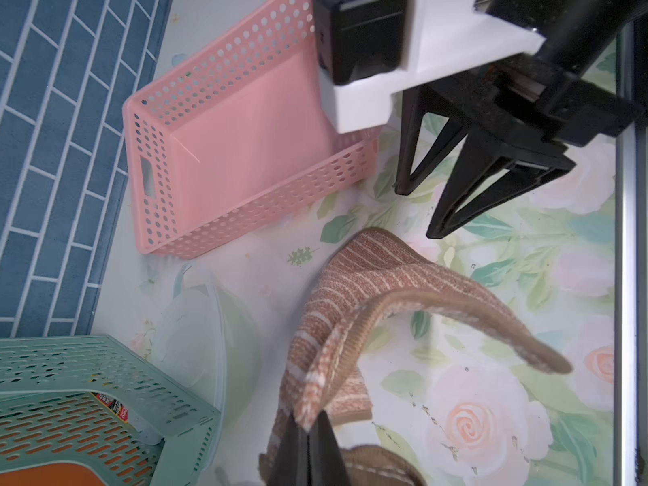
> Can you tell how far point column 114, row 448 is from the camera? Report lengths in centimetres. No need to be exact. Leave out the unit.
32
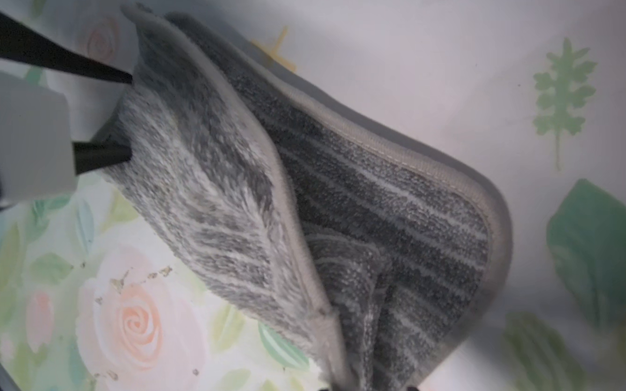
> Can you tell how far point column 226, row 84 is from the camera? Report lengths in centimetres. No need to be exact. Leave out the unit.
16
